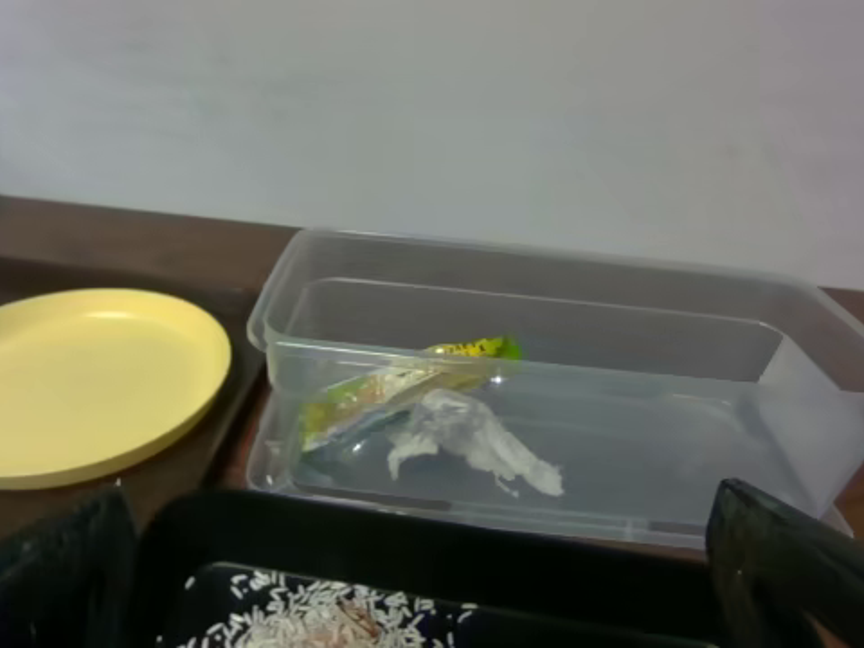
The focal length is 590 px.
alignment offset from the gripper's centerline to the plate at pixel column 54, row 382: 22.1 cm to the left, 11.2 cm down
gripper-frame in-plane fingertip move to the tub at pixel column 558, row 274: 9.2 cm to the right, 5.3 cm down
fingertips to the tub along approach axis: 27.2 cm
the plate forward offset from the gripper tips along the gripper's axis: 23.8 cm
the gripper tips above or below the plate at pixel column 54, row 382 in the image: below
